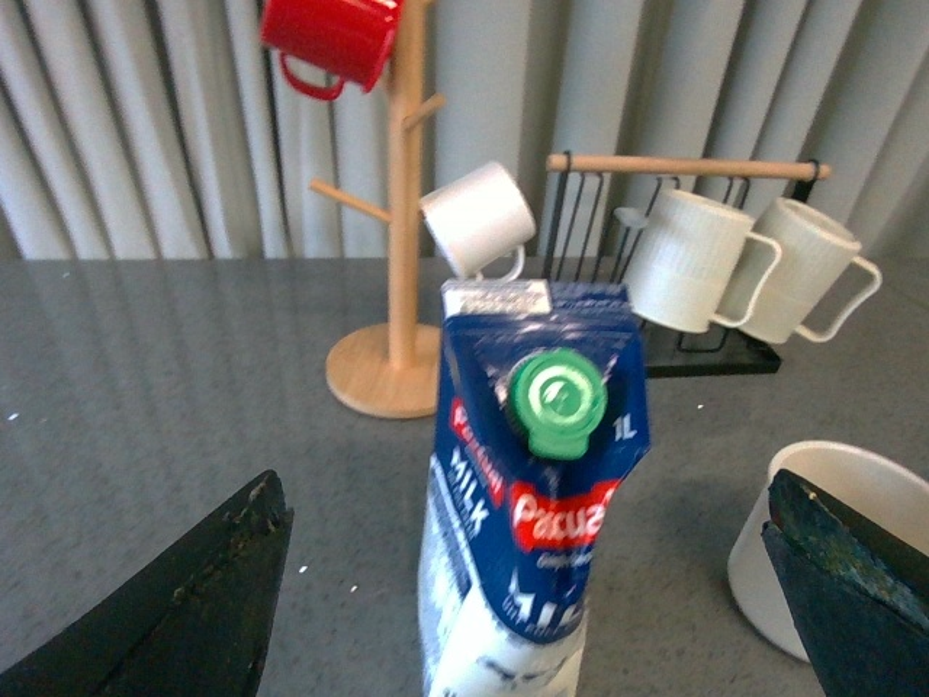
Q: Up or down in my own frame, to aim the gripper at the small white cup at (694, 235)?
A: Down
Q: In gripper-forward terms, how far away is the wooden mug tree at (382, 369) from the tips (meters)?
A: 0.329 meters
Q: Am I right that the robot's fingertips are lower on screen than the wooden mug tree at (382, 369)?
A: Yes
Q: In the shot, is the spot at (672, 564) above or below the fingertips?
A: Below
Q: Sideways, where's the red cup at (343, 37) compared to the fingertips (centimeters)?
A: Left: 7.5 centimeters
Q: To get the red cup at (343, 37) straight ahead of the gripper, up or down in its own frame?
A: Up
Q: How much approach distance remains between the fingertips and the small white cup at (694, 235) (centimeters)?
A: 33.6 centimeters
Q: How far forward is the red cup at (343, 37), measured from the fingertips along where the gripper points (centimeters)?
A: 28.5 centimeters
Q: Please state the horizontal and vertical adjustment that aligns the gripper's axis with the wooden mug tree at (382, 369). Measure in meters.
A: Left: 0.075 meters, down: 0.177 meters
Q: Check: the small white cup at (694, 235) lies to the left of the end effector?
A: No
